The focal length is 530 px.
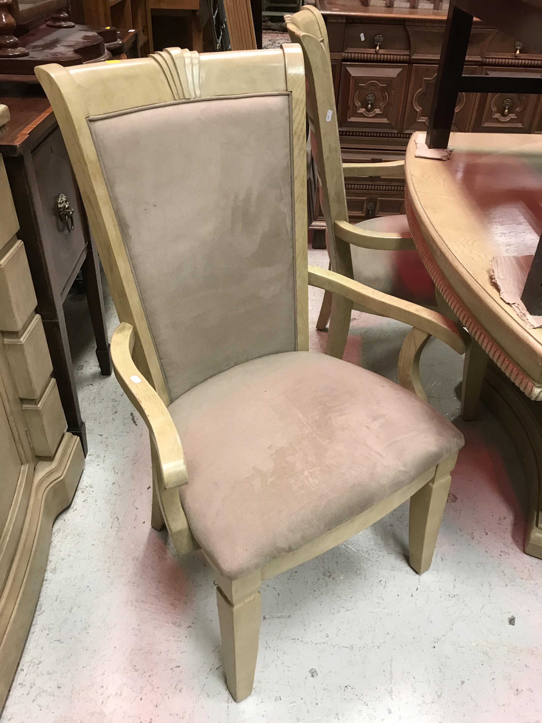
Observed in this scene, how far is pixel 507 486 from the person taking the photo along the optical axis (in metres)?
1.53

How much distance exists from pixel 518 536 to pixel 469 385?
470 millimetres

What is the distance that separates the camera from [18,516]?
3.94 feet

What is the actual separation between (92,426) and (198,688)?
86 cm

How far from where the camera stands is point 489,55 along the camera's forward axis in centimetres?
214

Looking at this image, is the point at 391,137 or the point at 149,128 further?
the point at 391,137

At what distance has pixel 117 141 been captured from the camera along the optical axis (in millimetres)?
888

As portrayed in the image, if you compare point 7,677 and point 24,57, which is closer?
point 7,677

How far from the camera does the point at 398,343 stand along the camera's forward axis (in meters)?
2.08

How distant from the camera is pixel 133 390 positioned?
87cm

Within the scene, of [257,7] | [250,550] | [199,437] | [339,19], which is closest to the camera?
[250,550]

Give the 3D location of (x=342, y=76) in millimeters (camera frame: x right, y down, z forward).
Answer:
(293, -1165, 2174)

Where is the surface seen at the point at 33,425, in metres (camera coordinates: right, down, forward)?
(-0.57, 0.15, 1.28)

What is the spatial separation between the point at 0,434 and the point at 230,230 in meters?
0.66

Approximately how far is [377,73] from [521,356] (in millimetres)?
1766

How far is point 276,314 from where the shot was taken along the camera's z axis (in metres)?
1.20

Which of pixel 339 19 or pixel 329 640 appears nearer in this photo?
pixel 329 640

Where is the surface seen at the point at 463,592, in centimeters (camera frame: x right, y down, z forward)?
(46, 55, 127)

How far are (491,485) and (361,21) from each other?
179cm

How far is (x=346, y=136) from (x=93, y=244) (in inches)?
50.0

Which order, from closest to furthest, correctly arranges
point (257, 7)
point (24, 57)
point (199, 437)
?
point (199, 437)
point (24, 57)
point (257, 7)

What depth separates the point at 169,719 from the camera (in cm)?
104

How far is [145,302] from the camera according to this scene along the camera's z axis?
100 centimetres
